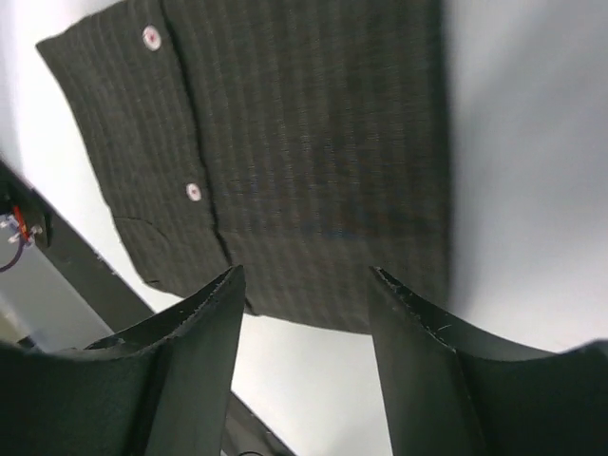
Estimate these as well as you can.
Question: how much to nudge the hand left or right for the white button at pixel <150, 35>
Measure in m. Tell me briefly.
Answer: Around 0.091 metres left.

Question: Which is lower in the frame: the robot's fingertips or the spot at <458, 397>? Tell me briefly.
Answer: The spot at <458, 397> is lower in the frame.

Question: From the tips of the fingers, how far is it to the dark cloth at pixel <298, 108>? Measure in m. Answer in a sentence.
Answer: The gap is 0.089 metres.

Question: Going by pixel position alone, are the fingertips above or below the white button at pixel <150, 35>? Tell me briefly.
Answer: The fingertips appear below the white button at pixel <150, 35> in the photo.

